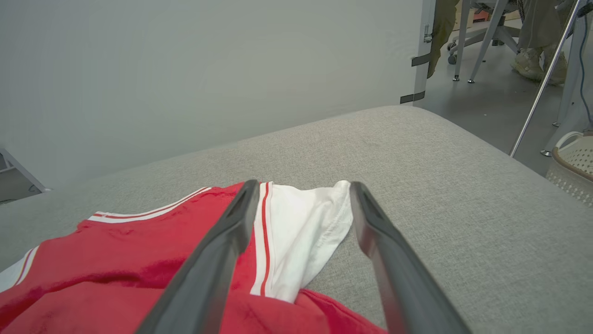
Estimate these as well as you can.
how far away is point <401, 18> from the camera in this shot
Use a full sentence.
The estimated depth of point <401, 18> from the camera is 0.503 m.
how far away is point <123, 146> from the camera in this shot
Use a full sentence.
The estimated depth of point <123, 146> from the camera is 0.646 m.
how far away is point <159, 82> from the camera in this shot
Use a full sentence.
The estimated depth of point <159, 82> from the camera is 0.549 m.
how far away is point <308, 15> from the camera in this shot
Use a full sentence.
The estimated depth of point <308, 15> from the camera is 0.488 m.
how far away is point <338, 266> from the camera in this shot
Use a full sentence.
The estimated depth of point <338, 266> from the camera is 0.193 m.
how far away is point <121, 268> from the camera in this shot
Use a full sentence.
The estimated depth of point <121, 268> from the camera is 0.183 m.
